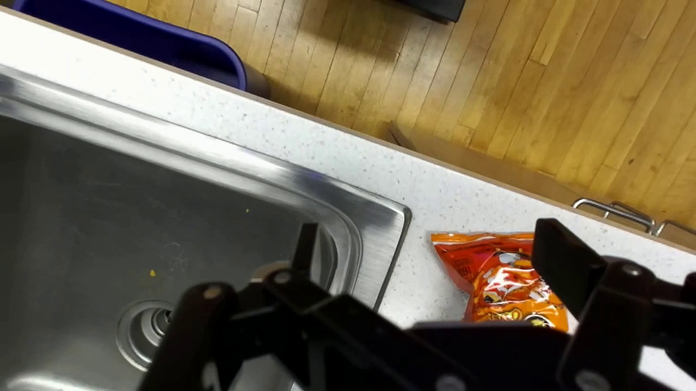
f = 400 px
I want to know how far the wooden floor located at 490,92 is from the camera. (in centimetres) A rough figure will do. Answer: about 119 cm
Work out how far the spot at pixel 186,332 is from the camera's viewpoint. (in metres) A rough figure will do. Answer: about 0.09 m
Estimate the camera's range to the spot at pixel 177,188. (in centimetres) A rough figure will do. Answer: about 48 cm
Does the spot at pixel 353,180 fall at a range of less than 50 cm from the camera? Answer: yes
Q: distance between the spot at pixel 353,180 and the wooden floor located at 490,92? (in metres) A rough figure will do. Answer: about 0.99 m
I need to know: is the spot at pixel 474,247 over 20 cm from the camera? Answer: yes
